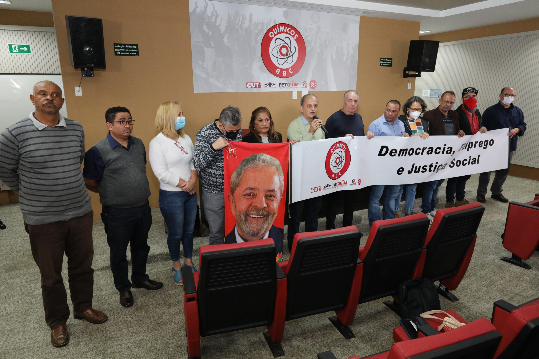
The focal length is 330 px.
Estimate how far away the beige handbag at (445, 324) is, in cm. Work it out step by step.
Edges: (420, 314), (465, 324)
True span ~ 27.8 cm
Apparent span = sqrt((465 - 420)**2 + (324 - 314)**2) = 46 px
Distance = focal length * true span / apparent span = 330 * 27.8 / 46 = 199.4 cm
